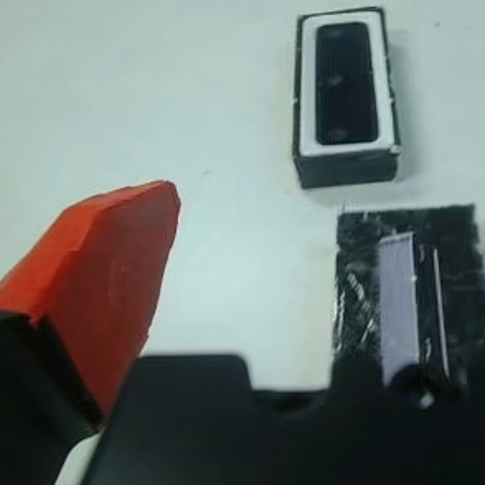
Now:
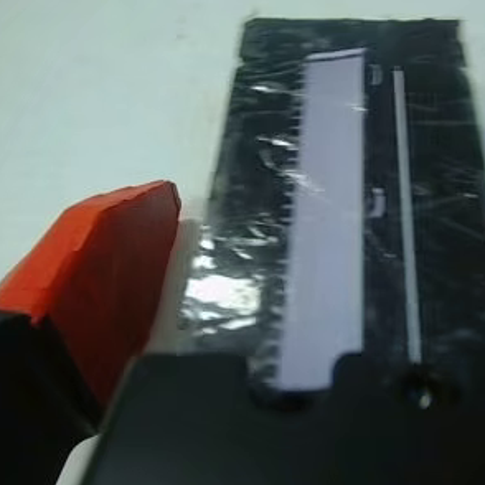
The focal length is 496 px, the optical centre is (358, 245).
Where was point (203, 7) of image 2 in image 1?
[256, 7]
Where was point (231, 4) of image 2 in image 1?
[270, 4]
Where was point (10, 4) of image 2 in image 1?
[156, 18]
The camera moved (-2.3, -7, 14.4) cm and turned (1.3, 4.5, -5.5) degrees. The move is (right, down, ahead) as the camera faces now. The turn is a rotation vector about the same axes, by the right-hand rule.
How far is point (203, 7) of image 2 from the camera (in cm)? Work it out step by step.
Match in image 1: (256, 7)
Lens distortion: small
Corrected for the turn = (256, 7) rotated by (-1.3, -4.5, 5.5) degrees = (239, 6)
Disparity in x = 239 - 203 = 36 px
Pixels from centre = 239 - 358 = -119 px
Depth = (focal length × move right - pixels from centre × move ahead) / disparity = (496 × (-2.3) - (-119) × 14.4) / 36 = (-1140.8 - (-1713.6)) / 36 = 572.8 / 36 = 15.9 cm
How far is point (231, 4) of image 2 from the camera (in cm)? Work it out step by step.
Match in image 1: (270, 4)
Lens distortion: small
Corrected for the turn = (270, 4) rotated by (-1.3, -4.5, 5.5) degrees = (254, 5)
Disparity in x = 254 - 231 = 23 px
Pixels from centre = 254 - 358 = -104 px
Depth = (focal length × move right - pixels from centre × move ahead) / disparity = (496 × (-2.3) - (-104) × 14.4) / 23 = (-1140.8 - (-1497.6)) / 23 = 356.8 / 23 = 15.5 cm
